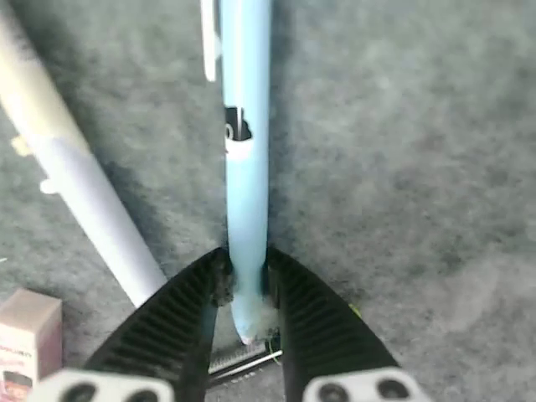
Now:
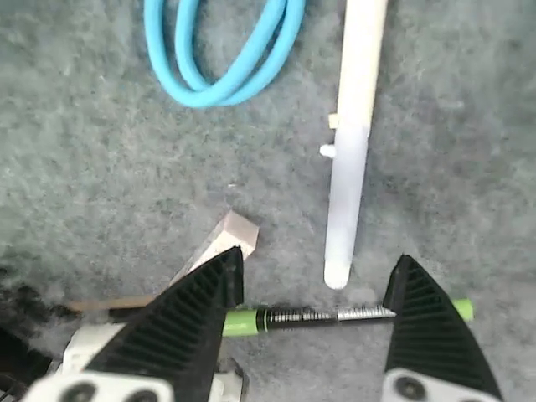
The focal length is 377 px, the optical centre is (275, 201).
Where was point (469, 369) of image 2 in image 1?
on the gripper
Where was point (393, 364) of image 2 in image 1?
on the gripper
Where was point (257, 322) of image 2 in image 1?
out of view
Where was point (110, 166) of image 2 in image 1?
out of view
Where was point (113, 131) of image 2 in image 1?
out of view
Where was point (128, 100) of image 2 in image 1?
out of view
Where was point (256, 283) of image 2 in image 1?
hidden
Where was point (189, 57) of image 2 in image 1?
out of view
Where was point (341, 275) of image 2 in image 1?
hidden
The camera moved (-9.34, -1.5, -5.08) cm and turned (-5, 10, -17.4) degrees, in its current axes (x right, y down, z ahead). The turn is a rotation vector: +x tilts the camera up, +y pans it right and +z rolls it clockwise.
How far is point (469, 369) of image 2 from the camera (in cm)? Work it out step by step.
Same point in image 1: it moves with the camera, so can't triangulate
Depth by eye ≈ 8.0 cm
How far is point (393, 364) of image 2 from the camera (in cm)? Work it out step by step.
Same point in image 1: it moves with the camera, so can't triangulate
Depth by eye ≈ 8.3 cm
